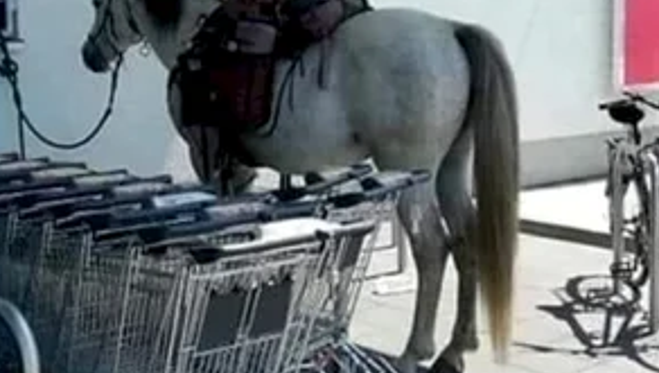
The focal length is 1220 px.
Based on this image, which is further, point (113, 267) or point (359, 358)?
point (359, 358)

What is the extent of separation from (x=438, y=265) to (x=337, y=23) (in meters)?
1.01

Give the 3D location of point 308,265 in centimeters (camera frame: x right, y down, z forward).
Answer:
(-5, 18, 280)

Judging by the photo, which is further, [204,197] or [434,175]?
[434,175]

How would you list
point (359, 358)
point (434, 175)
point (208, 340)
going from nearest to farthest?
point (208, 340) < point (359, 358) < point (434, 175)

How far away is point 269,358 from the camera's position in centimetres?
287

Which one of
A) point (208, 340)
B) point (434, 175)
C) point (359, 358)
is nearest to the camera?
point (208, 340)

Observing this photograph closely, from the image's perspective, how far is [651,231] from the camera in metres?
5.35

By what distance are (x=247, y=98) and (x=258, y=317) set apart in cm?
210

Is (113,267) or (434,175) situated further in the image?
(434,175)

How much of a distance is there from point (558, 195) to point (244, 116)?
4582mm

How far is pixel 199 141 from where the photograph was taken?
5100 millimetres

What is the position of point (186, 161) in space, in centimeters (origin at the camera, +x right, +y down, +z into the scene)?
(-80, -14, 678)

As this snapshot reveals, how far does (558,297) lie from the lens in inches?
242

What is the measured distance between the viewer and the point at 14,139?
5932mm

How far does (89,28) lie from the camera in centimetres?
620

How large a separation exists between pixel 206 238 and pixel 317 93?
7.26 ft

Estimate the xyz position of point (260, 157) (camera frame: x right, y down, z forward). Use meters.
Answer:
(-0.29, -0.12, 5.06)

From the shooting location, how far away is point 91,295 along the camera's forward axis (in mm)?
2857

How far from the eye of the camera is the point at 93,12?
6127 mm

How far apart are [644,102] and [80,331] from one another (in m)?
3.36

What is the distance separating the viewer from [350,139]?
15.9 ft

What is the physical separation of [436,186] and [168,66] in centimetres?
143
